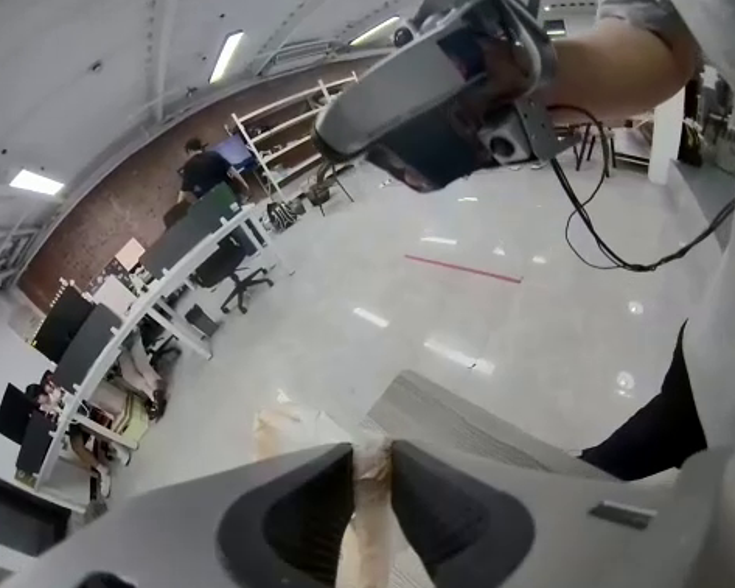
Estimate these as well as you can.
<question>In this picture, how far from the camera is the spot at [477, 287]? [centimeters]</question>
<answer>127.3 centimeters</answer>
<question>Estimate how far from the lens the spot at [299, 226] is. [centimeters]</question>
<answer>292.7 centimeters</answer>
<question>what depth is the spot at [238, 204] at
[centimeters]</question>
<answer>169.4 centimeters</answer>
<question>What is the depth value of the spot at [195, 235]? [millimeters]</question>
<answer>1504 millimeters</answer>
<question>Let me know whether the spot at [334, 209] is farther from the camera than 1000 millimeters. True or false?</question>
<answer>true</answer>
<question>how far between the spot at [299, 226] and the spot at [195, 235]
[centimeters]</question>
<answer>153.6 centimeters</answer>
